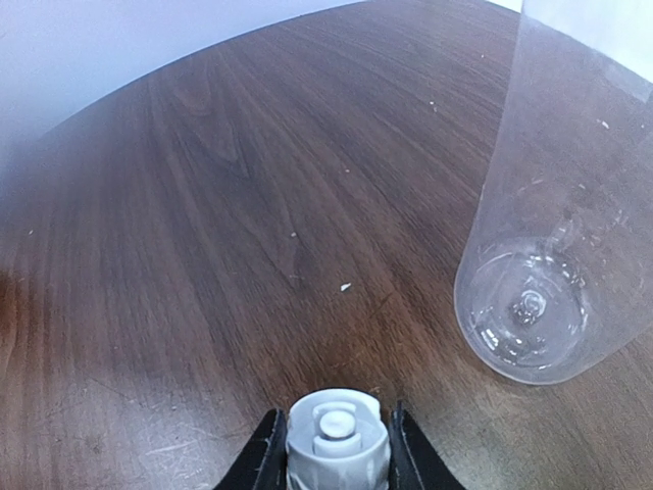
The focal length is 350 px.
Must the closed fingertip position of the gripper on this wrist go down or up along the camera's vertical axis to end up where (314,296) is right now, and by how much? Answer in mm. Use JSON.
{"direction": "up", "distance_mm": 32}

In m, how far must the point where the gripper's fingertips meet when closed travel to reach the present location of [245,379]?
0.048

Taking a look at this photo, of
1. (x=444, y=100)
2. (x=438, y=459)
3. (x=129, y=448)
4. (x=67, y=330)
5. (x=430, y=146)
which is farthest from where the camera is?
(x=444, y=100)

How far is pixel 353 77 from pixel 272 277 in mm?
185

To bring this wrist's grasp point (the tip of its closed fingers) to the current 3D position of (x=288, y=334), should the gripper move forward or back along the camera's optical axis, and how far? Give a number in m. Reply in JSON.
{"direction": "forward", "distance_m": 0.042}

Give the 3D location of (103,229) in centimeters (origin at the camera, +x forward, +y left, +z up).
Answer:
(18.6, 14.4, 0.9)

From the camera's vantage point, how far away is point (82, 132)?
279 mm

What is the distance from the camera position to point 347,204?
17.2cm

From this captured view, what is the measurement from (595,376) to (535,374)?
3.0 cm

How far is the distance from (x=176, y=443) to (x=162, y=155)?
189 millimetres

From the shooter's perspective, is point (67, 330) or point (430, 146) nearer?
point (67, 330)

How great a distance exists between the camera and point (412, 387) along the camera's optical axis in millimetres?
116

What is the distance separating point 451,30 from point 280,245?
0.316 m

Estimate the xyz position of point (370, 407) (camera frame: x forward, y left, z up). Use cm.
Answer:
(9.0, -1.1, -4.7)

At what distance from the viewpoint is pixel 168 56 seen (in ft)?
1.211

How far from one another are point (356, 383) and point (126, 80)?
1.456 feet

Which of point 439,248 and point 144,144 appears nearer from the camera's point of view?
point 439,248

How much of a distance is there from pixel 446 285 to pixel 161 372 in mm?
126

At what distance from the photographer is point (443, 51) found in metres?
0.274

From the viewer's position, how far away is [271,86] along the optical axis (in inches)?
10.24

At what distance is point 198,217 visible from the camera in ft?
0.587

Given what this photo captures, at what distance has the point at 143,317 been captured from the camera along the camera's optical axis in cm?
14.5

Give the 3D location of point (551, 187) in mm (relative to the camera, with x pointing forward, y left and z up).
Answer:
(165, -123, 31)

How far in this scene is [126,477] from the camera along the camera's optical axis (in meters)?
0.101

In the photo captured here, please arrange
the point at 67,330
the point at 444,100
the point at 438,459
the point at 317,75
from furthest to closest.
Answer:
1. the point at 317,75
2. the point at 444,100
3. the point at 67,330
4. the point at 438,459

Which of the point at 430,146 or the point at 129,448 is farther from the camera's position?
the point at 430,146

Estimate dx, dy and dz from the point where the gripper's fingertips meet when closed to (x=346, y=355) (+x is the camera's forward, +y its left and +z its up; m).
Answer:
(0.034, -0.004, 0.012)
